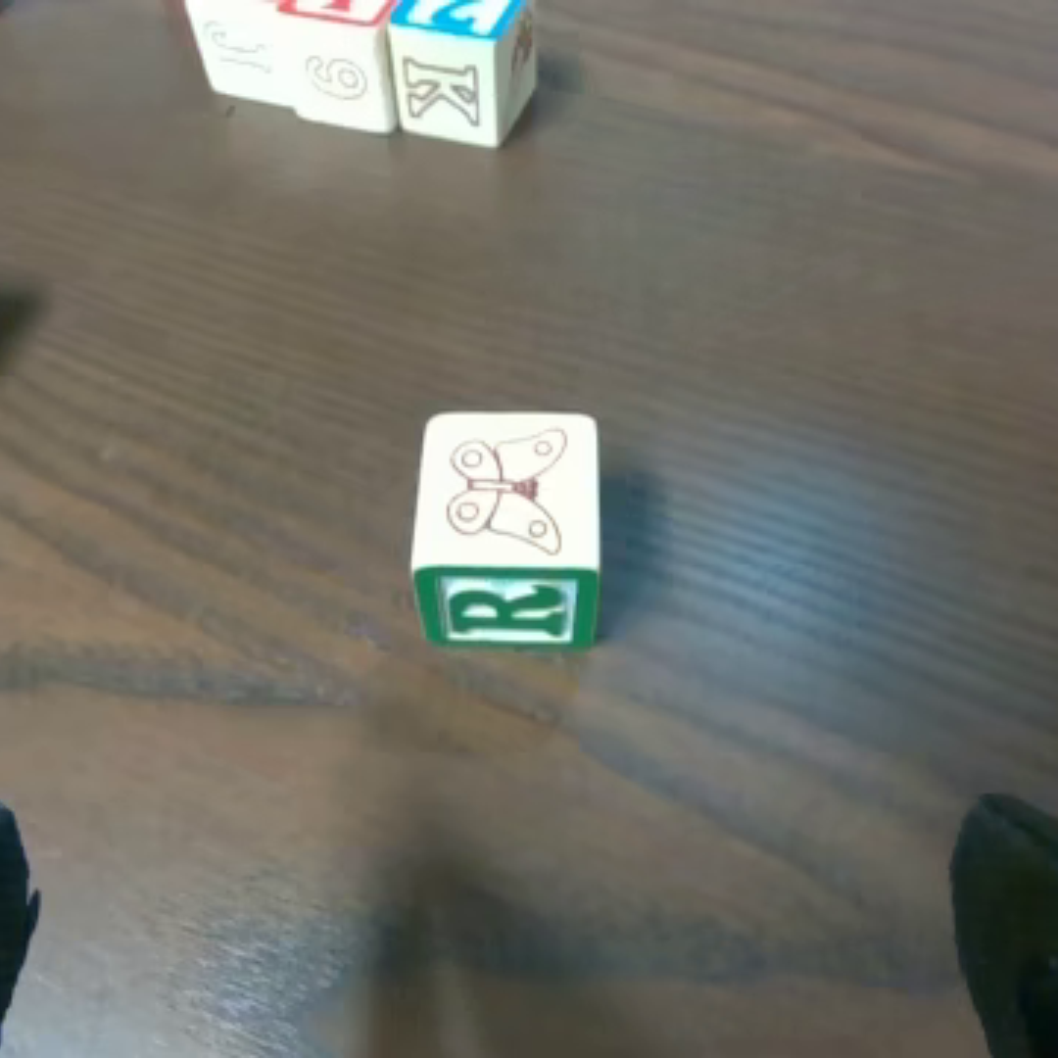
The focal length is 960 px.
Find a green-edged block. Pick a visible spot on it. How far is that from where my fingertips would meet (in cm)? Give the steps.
Where the fingertips would meet: pixel (473, 875), depth ≈ 9.5 cm
Green-edged block: pixel (489, 603), depth ≈ 15.9 cm
Forward = object depth - fingertip depth = 15.9 - 9.5 = 6.4 cm
Right of the fingertips ≈ 0.2 cm
Down from the fingertips ≈ -2.2 cm
Straight-line distance = sqrt(forward^2 + right^2 + down^2) = sqrt(6.4^2 + 0.2^2 + (-2.2)^2) = 6.8 cm
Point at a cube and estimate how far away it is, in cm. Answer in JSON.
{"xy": [351, 63], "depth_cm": 24.2}
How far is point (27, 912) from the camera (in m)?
0.098
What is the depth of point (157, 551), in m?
0.189
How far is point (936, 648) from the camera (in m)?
0.168
